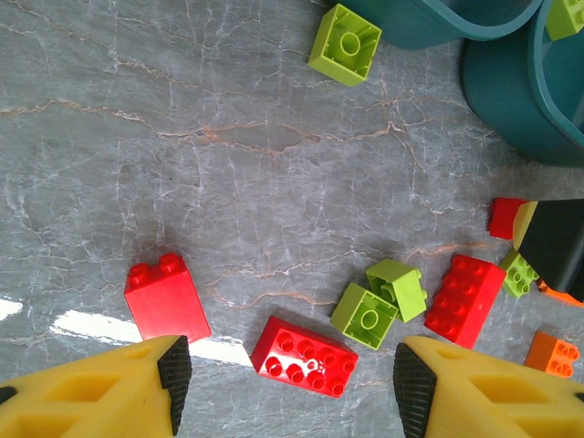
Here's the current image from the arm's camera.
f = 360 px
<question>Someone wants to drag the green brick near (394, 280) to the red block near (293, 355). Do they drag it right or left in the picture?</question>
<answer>Left</answer>
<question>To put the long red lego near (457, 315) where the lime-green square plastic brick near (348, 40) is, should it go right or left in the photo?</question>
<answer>Left</answer>
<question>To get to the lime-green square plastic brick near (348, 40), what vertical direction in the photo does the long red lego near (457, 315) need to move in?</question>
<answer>Up</answer>
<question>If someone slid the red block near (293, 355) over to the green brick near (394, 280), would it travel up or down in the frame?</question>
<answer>Up</answer>
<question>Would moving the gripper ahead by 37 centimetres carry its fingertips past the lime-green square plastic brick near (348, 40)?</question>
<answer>Yes</answer>
